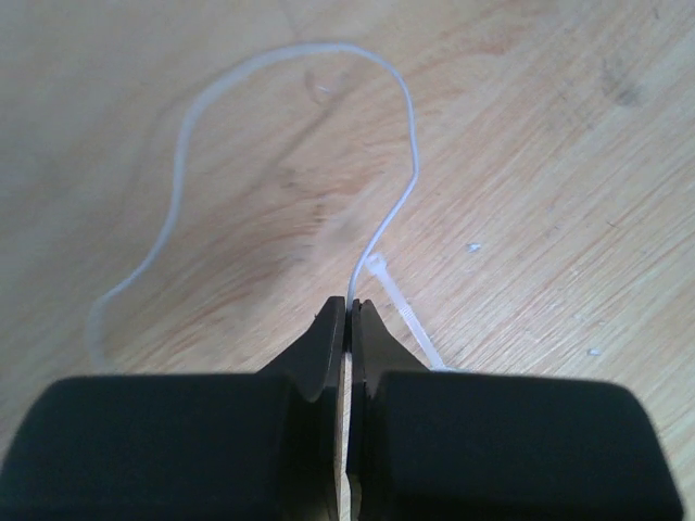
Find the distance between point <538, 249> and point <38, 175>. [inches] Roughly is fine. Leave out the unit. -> 9
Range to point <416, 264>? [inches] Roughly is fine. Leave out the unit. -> 8
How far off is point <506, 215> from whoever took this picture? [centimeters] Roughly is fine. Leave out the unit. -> 20
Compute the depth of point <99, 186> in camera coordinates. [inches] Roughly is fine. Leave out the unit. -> 7
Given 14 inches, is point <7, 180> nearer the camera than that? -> Yes
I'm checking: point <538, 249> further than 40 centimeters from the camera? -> No
